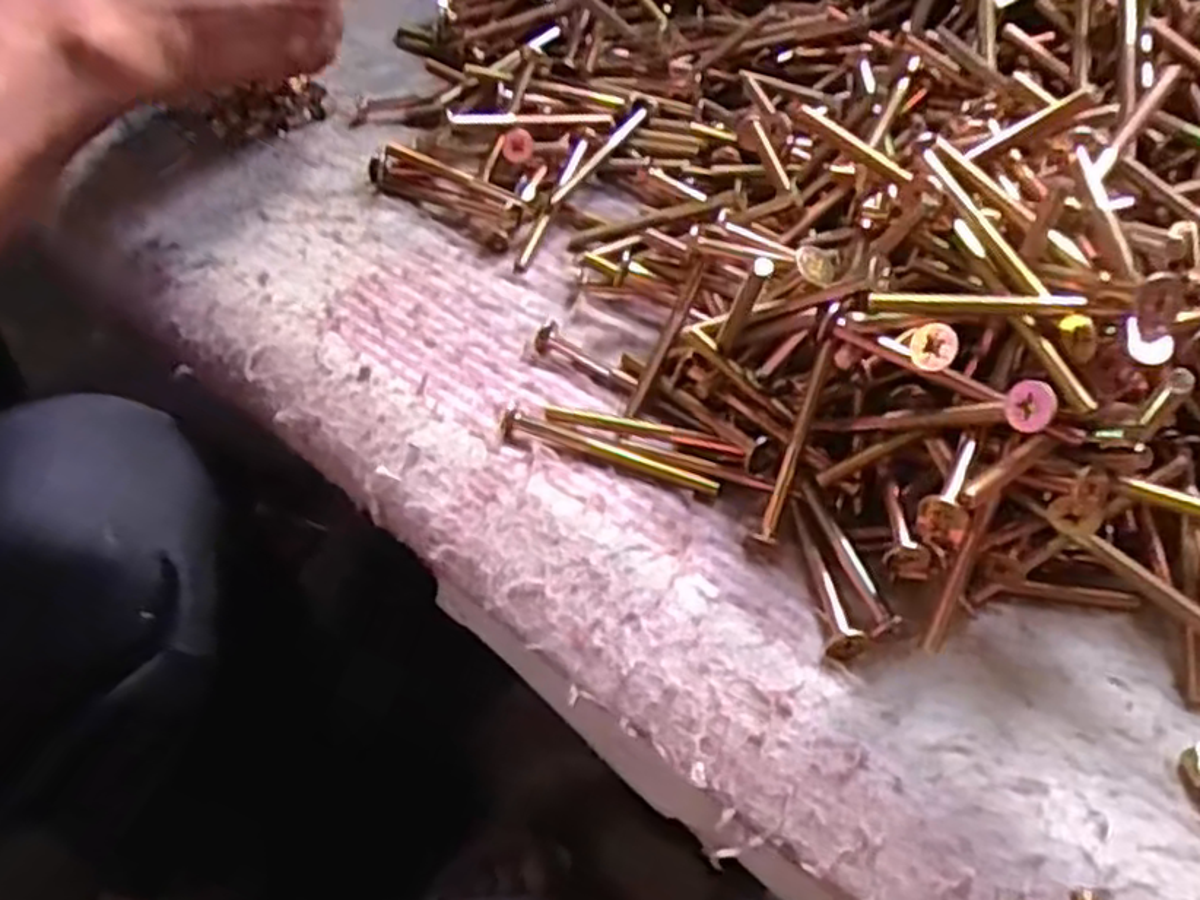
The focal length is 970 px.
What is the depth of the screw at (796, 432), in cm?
27.7
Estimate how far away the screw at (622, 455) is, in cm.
29.9
